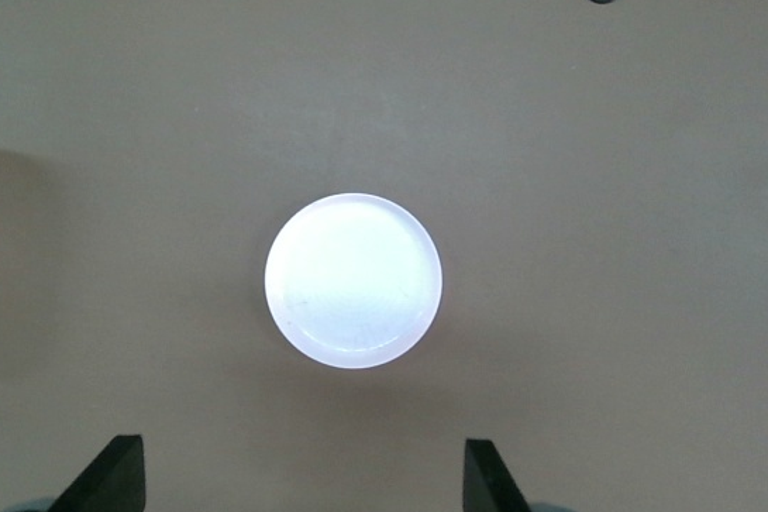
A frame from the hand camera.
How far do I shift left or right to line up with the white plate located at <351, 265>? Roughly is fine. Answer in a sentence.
The lateral shift required before the jaws line up with the white plate located at <351, 265> is 1 inch right.
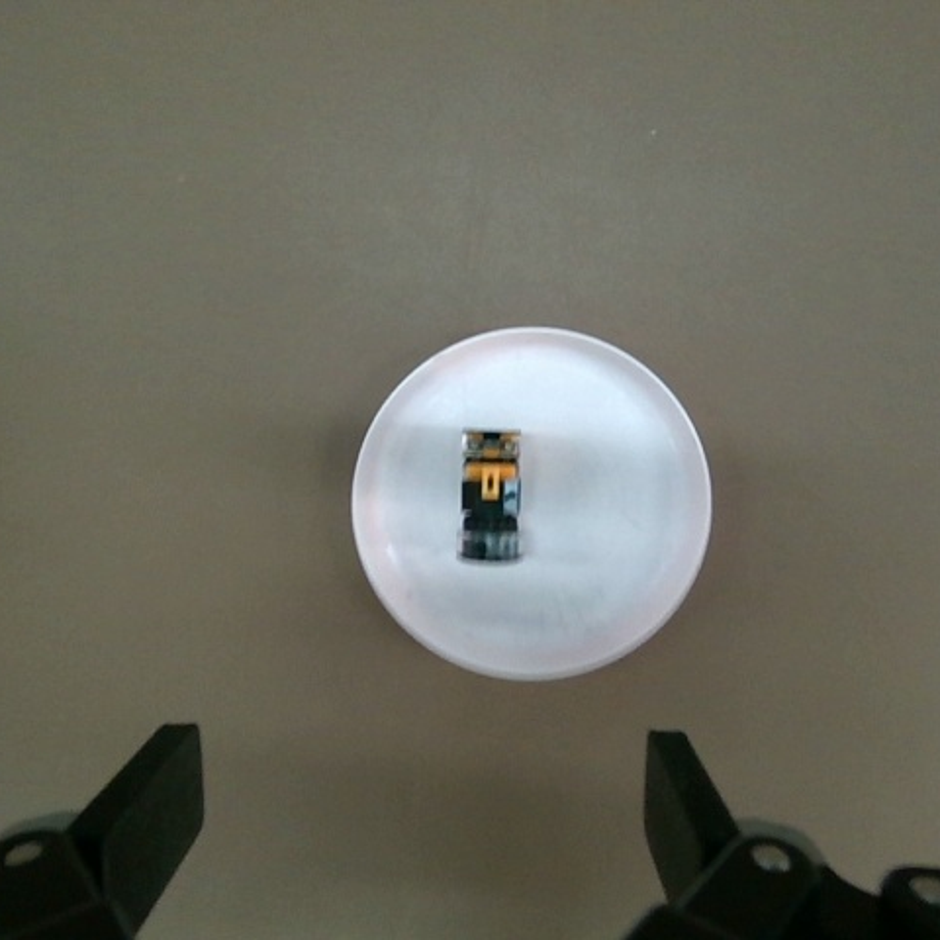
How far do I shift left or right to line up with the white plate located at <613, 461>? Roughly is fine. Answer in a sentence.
The lateral shift required before the jaws line up with the white plate located at <613, 461> is 3 inches right.
